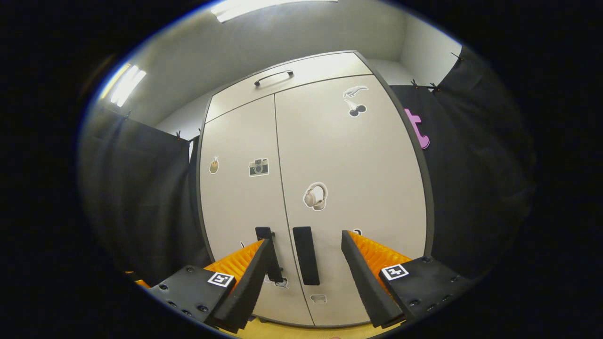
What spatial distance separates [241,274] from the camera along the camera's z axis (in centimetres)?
7.5

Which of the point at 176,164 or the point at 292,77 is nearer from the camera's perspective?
the point at 292,77

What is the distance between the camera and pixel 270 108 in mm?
318

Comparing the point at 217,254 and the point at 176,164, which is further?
the point at 176,164

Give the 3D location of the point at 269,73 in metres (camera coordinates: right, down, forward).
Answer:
(-0.097, -0.335, 0.349)

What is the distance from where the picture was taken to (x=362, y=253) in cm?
9.9

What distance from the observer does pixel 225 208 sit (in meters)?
0.307

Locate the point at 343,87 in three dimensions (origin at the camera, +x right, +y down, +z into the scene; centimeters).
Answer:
(9.1, -21.7, 27.8)

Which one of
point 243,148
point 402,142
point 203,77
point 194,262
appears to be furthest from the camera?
point 203,77

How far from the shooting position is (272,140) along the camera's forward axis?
0.992 feet

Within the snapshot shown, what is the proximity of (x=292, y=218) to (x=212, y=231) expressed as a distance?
235 millimetres

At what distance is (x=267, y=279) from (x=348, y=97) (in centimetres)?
49.3

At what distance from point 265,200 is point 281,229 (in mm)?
70

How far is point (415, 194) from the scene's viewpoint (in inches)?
8.11

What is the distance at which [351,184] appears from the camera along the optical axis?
0.245 metres

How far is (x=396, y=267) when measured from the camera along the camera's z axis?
0.209ft

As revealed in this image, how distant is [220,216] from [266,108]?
313 mm

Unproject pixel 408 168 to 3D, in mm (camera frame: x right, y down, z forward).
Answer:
(184, -9, 217)

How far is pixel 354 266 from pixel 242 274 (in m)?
0.084

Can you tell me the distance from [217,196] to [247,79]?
0.412 meters

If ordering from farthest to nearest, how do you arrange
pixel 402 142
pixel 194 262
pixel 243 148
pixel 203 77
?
pixel 203 77
pixel 194 262
pixel 243 148
pixel 402 142

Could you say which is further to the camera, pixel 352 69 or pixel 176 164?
pixel 176 164

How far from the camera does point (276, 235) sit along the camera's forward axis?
0.885ft
